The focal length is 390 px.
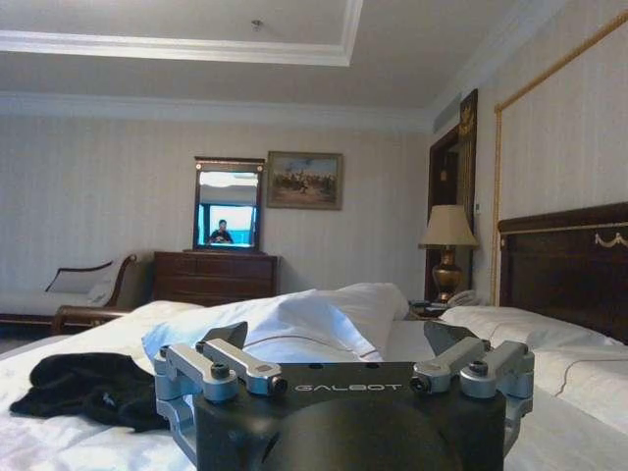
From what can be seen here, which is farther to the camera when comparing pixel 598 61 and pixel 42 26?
pixel 42 26

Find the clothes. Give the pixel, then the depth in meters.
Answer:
[88,389], 0.821 meters

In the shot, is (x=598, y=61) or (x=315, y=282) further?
(x=315, y=282)

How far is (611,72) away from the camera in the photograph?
1.619 metres

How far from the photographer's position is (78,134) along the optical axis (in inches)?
161.06

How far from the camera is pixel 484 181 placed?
2.794m

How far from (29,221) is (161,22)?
2651 mm

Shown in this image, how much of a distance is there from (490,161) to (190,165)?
2919 mm

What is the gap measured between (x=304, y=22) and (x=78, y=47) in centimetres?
186.7

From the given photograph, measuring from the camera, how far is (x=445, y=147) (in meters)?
3.796

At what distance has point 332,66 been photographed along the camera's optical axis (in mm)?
3220

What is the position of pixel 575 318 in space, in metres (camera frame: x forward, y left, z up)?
(1.716, -1.166, -0.350)

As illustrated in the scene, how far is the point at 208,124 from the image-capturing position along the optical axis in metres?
4.117

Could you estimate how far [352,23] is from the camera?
265.5 centimetres

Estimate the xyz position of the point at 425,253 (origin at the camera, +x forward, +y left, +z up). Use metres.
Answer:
(4.106, -1.170, -0.142)

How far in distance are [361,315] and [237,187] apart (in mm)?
3110

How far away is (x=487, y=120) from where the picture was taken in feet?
9.145

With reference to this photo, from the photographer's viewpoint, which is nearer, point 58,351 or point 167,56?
point 58,351
